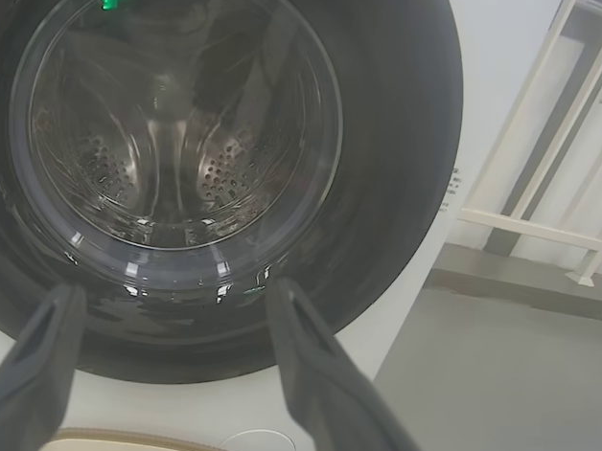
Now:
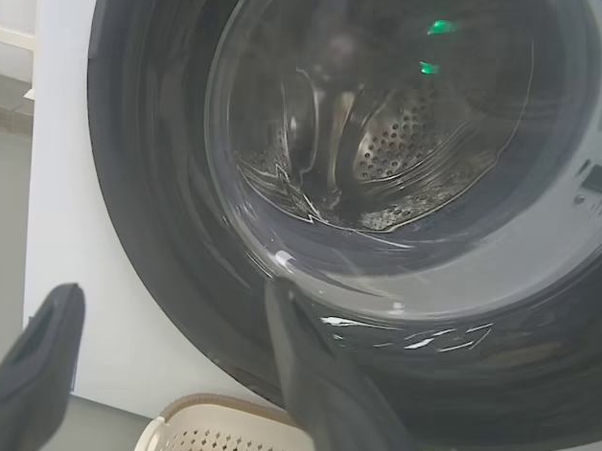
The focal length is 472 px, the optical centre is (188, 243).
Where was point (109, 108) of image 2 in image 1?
out of view
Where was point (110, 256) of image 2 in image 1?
out of view
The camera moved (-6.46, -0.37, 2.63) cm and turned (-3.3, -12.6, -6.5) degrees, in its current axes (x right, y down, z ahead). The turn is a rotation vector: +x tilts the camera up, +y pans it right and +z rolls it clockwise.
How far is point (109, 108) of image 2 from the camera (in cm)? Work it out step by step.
Same point in image 1: out of view, so can't triangulate
Estimated depth ≈ 39.0 cm
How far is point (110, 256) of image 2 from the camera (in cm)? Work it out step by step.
Same point in image 1: out of view, so can't triangulate
Estimated depth ≈ 49.6 cm
